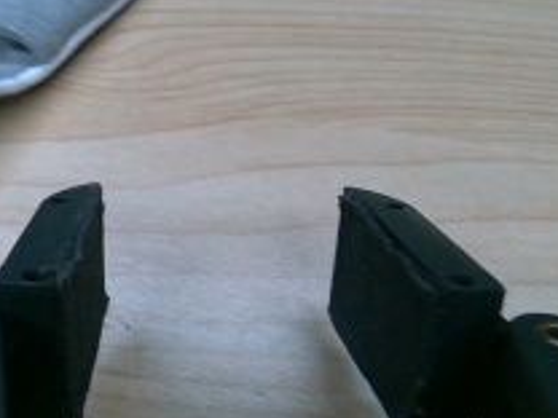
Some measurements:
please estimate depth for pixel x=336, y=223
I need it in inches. 5.2
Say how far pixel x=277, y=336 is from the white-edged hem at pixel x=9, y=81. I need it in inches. 3.4
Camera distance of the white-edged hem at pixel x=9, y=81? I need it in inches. 5.2
